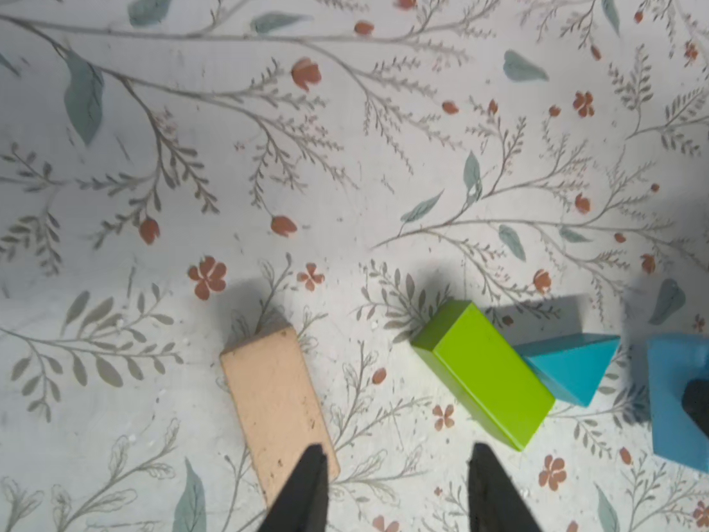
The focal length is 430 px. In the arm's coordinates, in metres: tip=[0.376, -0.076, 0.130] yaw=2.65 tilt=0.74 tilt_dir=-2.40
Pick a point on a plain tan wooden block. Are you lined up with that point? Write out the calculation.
Plain tan wooden block: at (276, 402)
Spot straight below the gripper: (325, 392)
Offset right in the picture ≈ -0.023 m
Offset up in the picture ≈ 0.001 m
Picture right, in the arm's axes = (cos(yaw), sin(yaw)) = (cos(2.65), sin(2.65)) = (-0.882, 0.472)
Picture up, in the arm's axes = (-sin(yaw), cos(yaw)) = (-0.472, -0.882)
Move = offset right × picture right + offset up × picture up = -0.023 × (-0.882, 0.472) + 0.001 × (-0.472, -0.882) = (0.020, -0.012) m
Target = tip + move = (0.376, -0.076) + (0.020, -0.012) = (0.396, -0.088) m
Distance to move = √(0.020² + (-0.012)²) = 0.023 m
Lined up (within 0.02 m)? 0.023 ≥ 0.02, so no
